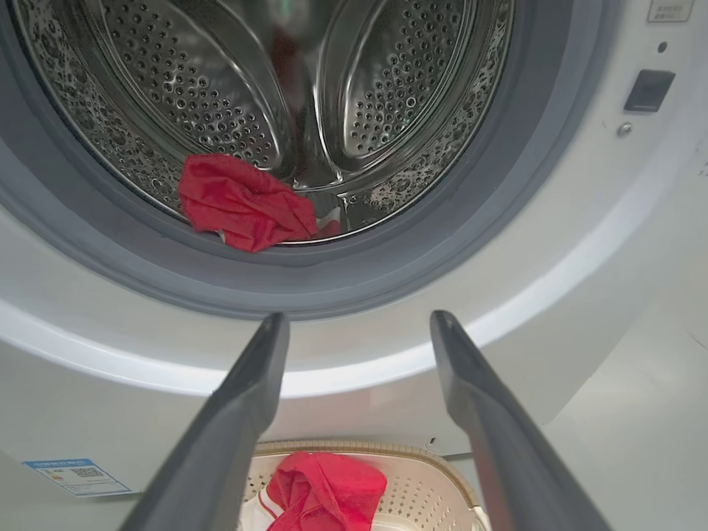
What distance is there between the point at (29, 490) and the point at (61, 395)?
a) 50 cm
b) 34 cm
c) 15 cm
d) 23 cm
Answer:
d) 23 cm
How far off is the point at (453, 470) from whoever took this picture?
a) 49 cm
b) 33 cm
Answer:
b) 33 cm
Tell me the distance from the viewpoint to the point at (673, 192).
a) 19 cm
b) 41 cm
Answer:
a) 19 cm
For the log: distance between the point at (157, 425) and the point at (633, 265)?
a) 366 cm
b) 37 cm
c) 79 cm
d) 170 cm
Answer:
b) 37 cm
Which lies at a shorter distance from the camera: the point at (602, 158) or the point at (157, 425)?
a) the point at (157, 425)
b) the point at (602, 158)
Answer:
b) the point at (602, 158)
